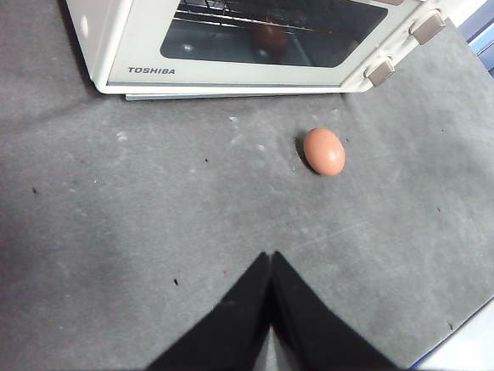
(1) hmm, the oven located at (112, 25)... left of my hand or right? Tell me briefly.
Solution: To line up with the oven located at (112, 25), the gripper must shift left.
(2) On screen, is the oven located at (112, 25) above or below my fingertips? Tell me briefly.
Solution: The oven located at (112, 25) appears above the fingertips in the picture.
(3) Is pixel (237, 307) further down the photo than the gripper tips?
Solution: Yes.
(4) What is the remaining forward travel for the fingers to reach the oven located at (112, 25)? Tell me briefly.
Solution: The axial distance from the jaws to the oven located at (112, 25) is 7.2 in.
